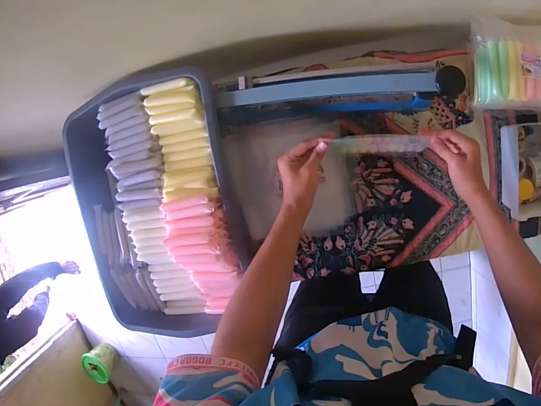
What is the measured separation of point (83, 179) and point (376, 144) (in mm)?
592

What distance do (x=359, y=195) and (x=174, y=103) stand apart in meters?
0.41

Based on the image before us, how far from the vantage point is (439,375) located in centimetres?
30.3

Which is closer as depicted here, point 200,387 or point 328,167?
point 200,387

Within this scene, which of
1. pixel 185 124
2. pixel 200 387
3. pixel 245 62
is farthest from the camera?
pixel 245 62

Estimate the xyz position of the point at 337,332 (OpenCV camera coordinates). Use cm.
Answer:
(9.3, 19.0, 46.6)

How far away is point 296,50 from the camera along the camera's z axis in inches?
24.66

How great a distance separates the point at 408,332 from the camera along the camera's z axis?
1.513 ft

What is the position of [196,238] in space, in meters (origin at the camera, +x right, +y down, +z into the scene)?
(-0.130, 0.061, 0.575)

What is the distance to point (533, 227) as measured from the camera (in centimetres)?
61.2

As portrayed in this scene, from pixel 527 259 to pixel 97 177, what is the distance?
77.5cm

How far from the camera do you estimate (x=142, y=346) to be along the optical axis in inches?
70.28

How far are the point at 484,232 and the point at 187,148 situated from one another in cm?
51.4

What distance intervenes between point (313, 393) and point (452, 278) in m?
1.31

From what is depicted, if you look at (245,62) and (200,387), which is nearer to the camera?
(200,387)

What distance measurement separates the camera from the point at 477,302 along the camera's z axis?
1.34m

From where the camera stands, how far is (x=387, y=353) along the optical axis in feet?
1.25

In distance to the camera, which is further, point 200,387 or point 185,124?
point 185,124

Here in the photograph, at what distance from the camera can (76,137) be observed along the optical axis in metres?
0.62

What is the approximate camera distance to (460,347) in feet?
1.56

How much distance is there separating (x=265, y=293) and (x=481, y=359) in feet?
4.87

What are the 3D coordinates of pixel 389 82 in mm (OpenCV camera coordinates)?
(173, -182, 462)

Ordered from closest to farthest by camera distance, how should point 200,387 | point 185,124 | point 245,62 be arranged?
point 200,387 → point 185,124 → point 245,62
